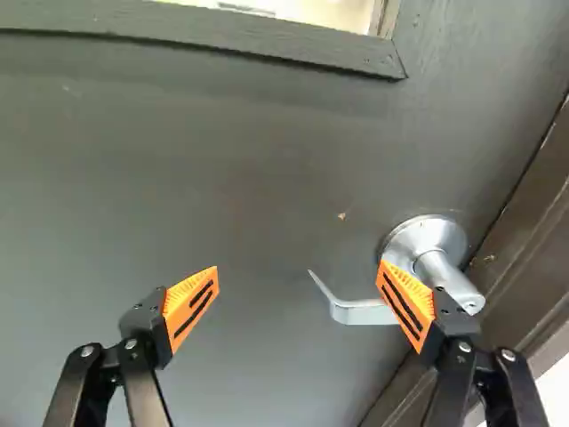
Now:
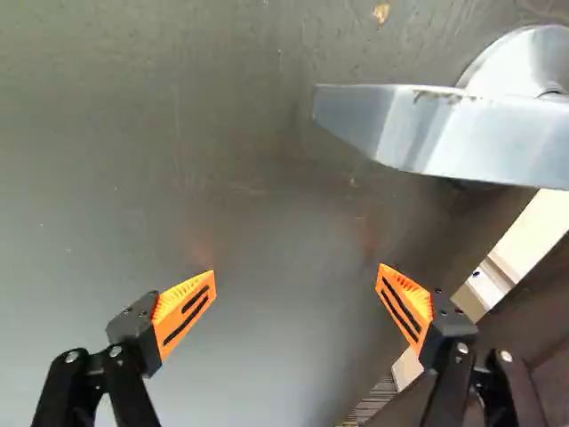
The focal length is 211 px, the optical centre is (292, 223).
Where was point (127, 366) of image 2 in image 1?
on the gripper
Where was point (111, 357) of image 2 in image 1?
on the gripper
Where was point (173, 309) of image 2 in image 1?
moved
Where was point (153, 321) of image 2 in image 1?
moved
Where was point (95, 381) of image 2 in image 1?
on the gripper
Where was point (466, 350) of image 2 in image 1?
on the gripper
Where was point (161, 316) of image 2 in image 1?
moved
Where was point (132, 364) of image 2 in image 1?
on the gripper
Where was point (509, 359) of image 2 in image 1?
on the gripper
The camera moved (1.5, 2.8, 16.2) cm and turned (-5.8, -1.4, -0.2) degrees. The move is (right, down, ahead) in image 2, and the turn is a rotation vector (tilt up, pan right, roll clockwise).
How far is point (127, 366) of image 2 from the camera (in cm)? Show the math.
Match in image 1: it moves with the camera, so can't triangulate
Estimated depth ≈ 9.3 cm
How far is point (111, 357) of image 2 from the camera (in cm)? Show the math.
Match in image 1: it moves with the camera, so can't triangulate
Estimated depth ≈ 9.8 cm
